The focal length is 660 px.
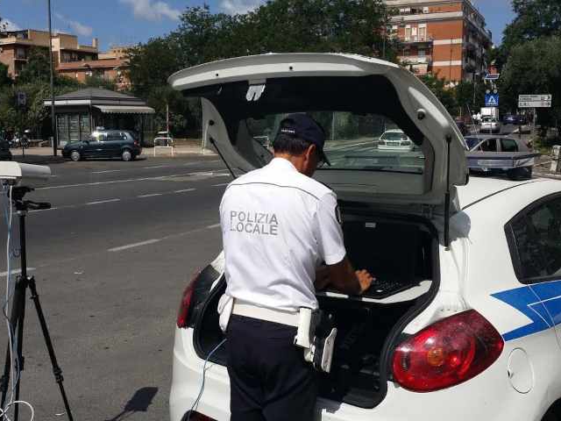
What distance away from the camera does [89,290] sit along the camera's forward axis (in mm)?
7201

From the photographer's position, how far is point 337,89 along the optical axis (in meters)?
2.94

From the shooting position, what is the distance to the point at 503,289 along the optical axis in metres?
2.70

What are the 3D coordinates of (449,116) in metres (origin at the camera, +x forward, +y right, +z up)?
(2.65, 0.68, 0.38)

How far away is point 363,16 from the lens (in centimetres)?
6418

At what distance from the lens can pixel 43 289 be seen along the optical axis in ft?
23.6

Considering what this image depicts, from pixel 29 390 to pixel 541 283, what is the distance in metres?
3.37

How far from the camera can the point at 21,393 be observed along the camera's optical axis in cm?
443

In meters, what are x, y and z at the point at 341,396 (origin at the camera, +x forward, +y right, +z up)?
(2.59, 0.24, -0.73)

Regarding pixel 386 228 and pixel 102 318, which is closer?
pixel 386 228

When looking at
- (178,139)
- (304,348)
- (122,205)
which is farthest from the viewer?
(178,139)

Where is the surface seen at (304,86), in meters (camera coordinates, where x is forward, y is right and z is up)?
(2.90, 0.11, 0.54)

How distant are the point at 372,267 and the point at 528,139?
43808 mm

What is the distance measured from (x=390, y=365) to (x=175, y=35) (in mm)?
72739

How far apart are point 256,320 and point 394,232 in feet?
4.02

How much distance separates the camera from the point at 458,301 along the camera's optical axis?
2559mm

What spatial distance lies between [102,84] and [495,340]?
8029 cm

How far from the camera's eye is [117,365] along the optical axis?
4.99m

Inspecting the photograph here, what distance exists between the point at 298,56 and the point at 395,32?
76507 mm

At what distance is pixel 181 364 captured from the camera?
300 cm

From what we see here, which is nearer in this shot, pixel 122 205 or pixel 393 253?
pixel 393 253

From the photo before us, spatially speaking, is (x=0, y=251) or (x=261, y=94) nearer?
(x=261, y=94)

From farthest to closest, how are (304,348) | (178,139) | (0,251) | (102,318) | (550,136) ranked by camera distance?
(178,139)
(550,136)
(0,251)
(102,318)
(304,348)
